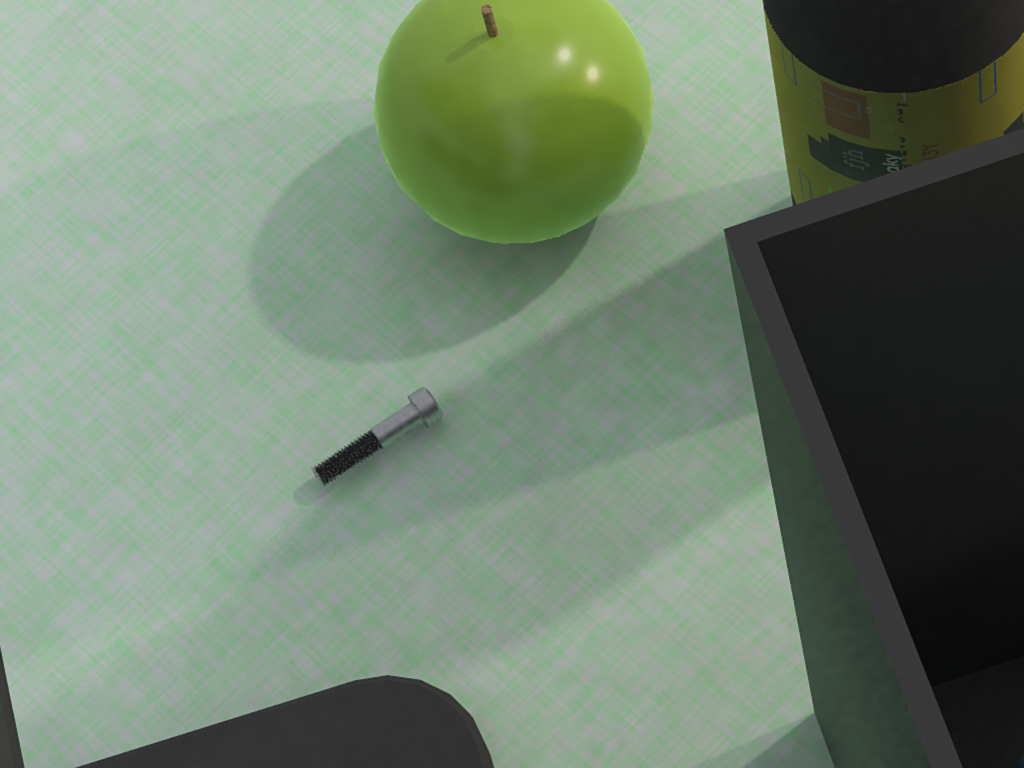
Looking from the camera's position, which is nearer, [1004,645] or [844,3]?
[844,3]

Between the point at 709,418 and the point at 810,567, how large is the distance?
17.5 centimetres

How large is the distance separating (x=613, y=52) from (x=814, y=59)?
99 mm

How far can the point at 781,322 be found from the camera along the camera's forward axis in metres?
0.504

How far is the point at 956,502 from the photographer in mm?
621

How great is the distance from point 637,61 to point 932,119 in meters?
0.109

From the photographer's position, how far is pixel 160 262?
31.11 inches

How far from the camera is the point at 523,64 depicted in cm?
72.6

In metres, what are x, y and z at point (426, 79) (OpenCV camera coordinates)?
(-0.020, -0.072, 0.732)

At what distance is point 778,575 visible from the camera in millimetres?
724

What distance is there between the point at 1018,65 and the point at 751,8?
6.05 inches

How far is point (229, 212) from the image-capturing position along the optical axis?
2.605ft

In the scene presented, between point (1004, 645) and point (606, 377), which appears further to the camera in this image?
point (606, 377)

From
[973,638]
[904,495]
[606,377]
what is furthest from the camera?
[606,377]

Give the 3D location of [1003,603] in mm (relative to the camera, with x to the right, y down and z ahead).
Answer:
(107, 48, 673)

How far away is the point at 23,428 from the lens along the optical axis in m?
0.774

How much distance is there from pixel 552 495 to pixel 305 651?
0.070 metres

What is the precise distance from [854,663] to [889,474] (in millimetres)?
66

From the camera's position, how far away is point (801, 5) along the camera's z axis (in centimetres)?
63.0

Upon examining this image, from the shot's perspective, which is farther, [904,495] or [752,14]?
[752,14]

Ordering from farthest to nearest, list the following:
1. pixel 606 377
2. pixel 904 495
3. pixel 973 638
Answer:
pixel 606 377 → pixel 973 638 → pixel 904 495

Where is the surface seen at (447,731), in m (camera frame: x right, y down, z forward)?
(-0.015, 0.080, 0.708)

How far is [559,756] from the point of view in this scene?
0.711m
